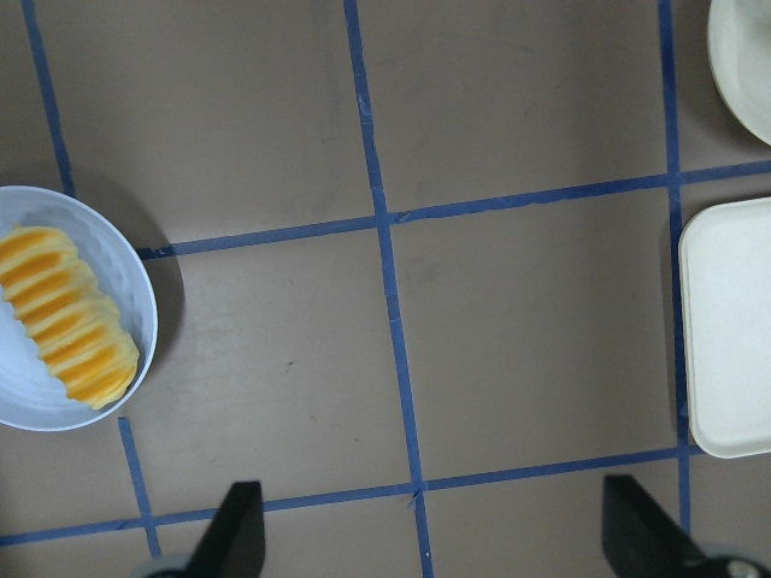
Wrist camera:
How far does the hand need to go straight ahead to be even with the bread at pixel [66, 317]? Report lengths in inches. 11
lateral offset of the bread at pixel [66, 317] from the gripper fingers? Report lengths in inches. 10 left
